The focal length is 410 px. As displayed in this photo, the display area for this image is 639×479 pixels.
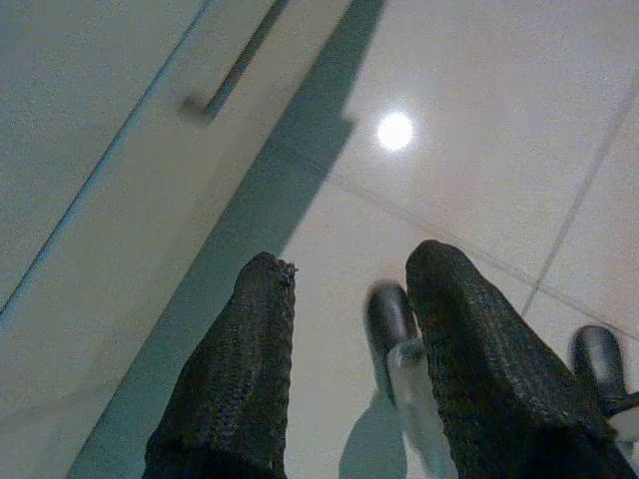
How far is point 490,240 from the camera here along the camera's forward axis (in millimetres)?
652

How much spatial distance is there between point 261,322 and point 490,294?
0.042 metres

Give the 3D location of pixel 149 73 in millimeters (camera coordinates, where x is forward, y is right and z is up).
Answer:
(262, -112, 107)

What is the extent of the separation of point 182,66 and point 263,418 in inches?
11.20

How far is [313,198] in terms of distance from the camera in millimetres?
679

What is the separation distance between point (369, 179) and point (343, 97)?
0.153 meters

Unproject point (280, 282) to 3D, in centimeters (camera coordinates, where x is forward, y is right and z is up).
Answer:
(8.5, -0.9, -0.9)

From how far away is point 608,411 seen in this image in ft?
1.781

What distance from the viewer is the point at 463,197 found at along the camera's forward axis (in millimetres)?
666

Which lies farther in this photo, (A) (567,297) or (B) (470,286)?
(A) (567,297)

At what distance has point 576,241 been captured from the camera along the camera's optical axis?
0.651m

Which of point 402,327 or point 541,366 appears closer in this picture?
point 541,366

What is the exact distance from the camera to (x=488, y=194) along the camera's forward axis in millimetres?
666

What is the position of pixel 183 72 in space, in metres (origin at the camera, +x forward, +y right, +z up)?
(0.291, -0.100, 0.119)

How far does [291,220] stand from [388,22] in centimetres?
39.7

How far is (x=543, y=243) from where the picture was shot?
25.54 inches

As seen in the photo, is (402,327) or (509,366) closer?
(509,366)

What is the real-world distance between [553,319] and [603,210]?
19.9 cm

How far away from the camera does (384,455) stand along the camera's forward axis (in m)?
0.606

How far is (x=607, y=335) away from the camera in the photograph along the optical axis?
615 mm
